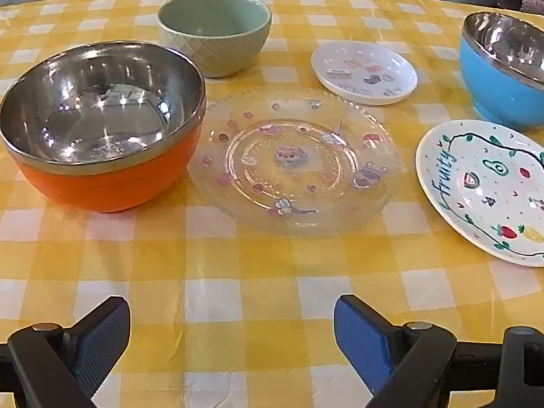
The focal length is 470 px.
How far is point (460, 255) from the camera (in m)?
0.278
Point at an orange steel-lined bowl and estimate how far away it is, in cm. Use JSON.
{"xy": [101, 125], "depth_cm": 30.2}
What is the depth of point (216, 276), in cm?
26.9
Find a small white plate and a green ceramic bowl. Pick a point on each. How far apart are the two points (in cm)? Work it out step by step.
Small white plate: pixel (364, 73), depth ≈ 41.7 cm
Green ceramic bowl: pixel (209, 16), depth ≈ 42.1 cm
Difference in the image plane ≈ 15.3 cm
Depth difference = 42.1 − 41.7 = 0.4 cm
Straight-line distance = √(difference in the image plane² + depth difference²) = √(15.3² + 0.4²) = 15.3 cm
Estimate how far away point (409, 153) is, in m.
0.346
